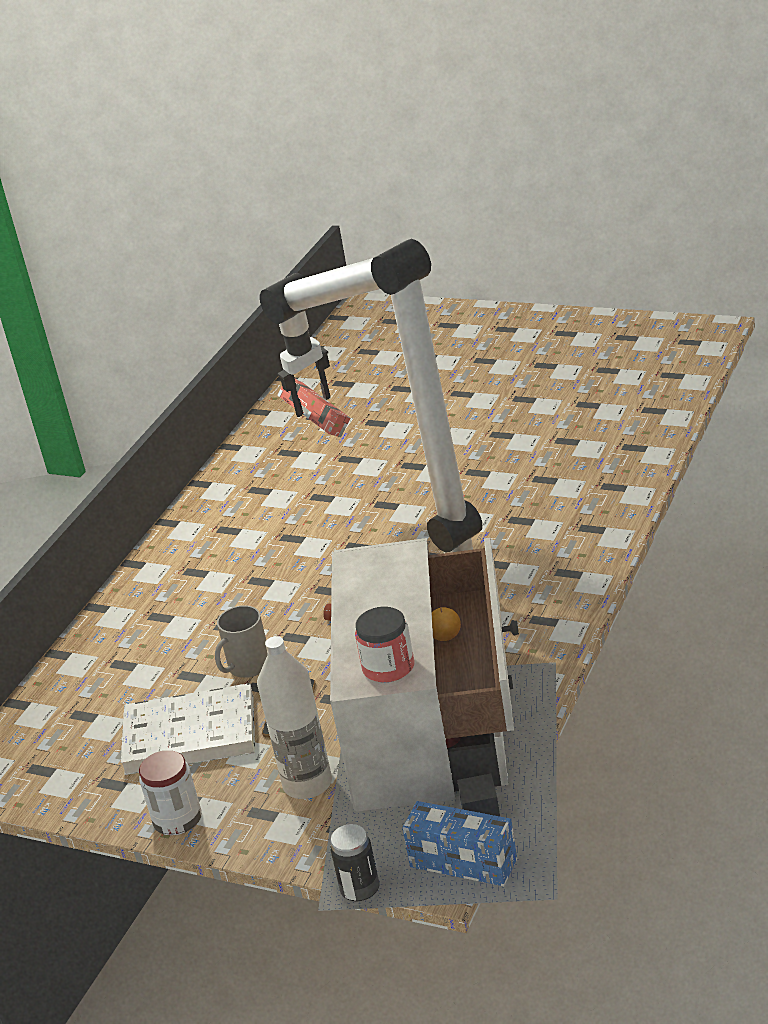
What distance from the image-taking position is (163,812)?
2987 millimetres

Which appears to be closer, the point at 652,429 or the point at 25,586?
the point at 25,586

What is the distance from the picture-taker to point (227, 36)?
15.950 ft

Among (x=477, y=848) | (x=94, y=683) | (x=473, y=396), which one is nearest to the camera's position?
(x=477, y=848)

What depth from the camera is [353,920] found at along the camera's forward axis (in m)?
3.84

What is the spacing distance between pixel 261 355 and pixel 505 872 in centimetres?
174.3

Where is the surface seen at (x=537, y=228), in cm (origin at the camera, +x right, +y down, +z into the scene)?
(45.5, -84.0, 526.8)

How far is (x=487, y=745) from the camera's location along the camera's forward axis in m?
2.95

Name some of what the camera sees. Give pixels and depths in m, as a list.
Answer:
- mug (241, 641): 3.299 m
- box (318, 409): 3.459 m

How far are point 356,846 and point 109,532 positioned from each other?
114.8 centimetres

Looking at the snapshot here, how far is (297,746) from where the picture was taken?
298.3 centimetres

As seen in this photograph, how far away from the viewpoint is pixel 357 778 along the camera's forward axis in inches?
116.64

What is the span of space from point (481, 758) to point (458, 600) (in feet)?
1.22

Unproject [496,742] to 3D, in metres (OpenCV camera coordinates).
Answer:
(0.186, 0.381, 2.937)

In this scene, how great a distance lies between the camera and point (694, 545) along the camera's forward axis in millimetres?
4764

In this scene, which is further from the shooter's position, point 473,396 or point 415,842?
point 473,396

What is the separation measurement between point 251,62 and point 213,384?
1.31 metres

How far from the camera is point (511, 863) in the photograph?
111.59 inches
